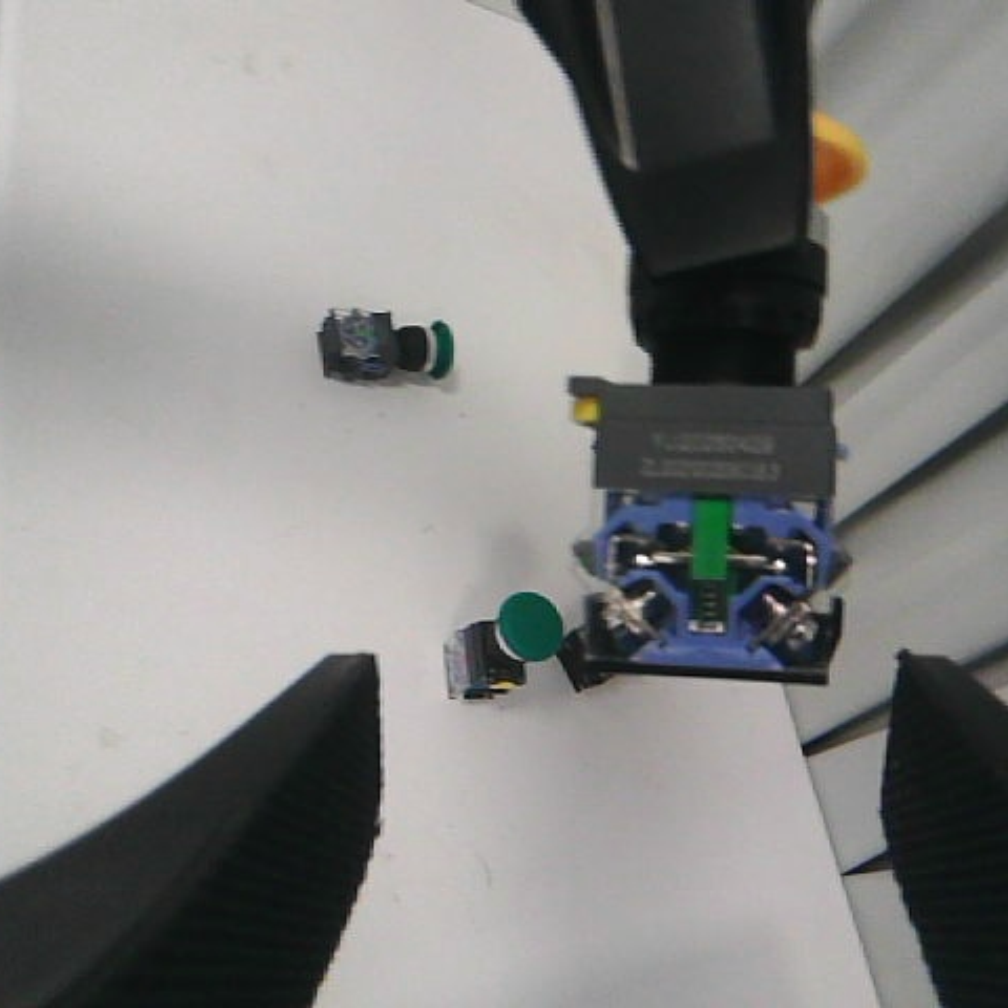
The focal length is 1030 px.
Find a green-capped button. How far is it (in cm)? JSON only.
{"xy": [528, 618], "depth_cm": 55.2}
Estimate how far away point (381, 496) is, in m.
0.622
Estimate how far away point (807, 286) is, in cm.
14.4
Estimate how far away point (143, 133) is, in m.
0.642
